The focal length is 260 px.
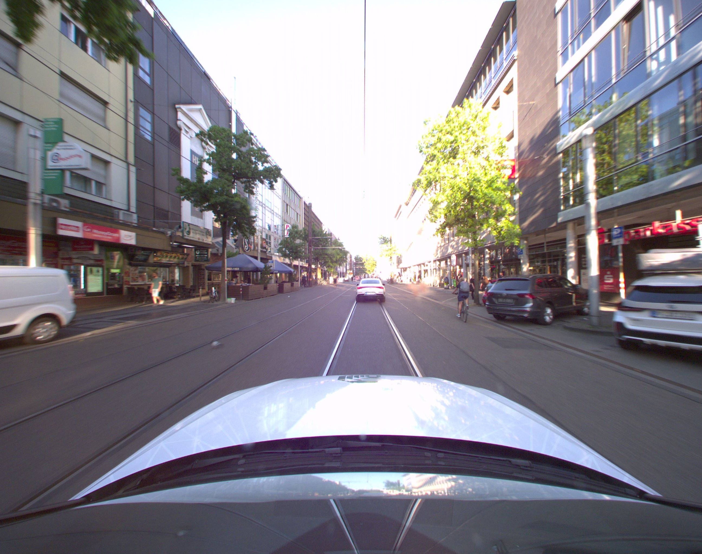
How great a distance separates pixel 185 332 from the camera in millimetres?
7562

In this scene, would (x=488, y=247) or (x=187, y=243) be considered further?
(x=488, y=247)

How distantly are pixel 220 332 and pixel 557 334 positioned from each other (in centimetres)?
953

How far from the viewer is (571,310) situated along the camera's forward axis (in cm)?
933

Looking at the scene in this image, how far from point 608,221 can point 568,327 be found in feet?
27.1

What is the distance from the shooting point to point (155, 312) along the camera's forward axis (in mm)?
11601

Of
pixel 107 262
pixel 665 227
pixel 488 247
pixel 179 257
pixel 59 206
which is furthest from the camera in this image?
pixel 488 247

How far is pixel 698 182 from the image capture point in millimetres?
7649

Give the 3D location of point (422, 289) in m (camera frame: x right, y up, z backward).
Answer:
(8.01, -1.68, -31.68)

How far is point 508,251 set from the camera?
18.6 meters

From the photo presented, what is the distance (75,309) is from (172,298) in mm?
11304

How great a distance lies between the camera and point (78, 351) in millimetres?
5683

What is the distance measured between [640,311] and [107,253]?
66.0 feet

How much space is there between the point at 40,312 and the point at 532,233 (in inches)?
839

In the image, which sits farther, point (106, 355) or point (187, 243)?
point (187, 243)

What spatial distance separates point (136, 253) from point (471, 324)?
1639 centimetres

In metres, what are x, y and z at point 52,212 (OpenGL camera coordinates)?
(-10.35, 2.11, -8.95)

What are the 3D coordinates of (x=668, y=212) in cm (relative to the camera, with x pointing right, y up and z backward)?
(1142, 226, -961)

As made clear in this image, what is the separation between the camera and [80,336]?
7250 millimetres

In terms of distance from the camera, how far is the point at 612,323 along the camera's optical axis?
5606mm

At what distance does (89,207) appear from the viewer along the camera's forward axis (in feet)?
41.7

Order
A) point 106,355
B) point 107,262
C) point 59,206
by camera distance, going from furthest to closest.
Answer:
1. point 107,262
2. point 59,206
3. point 106,355
